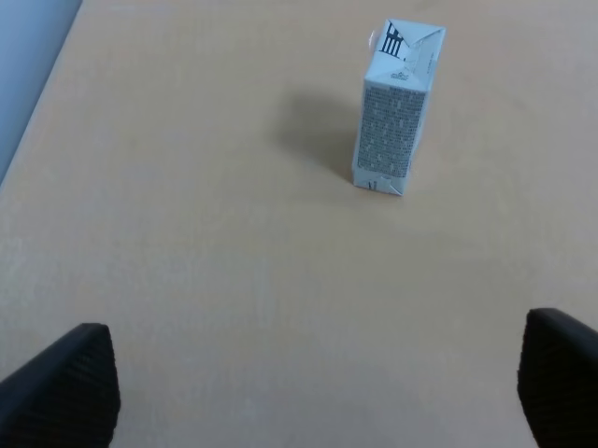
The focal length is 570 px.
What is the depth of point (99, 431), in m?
0.113
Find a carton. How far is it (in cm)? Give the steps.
Pixel: (392, 112)
Edges: (371, 190), (410, 21)
Size in the image = sqrt((410 - 371)**2 + (190 - 21)**2) = 173 px
True size ~ 12.3 cm
Depth = focal length * true size / size in the image = 570 * 12.3 / 173 = 40.5 cm
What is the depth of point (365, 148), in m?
0.405
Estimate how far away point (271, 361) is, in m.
0.369
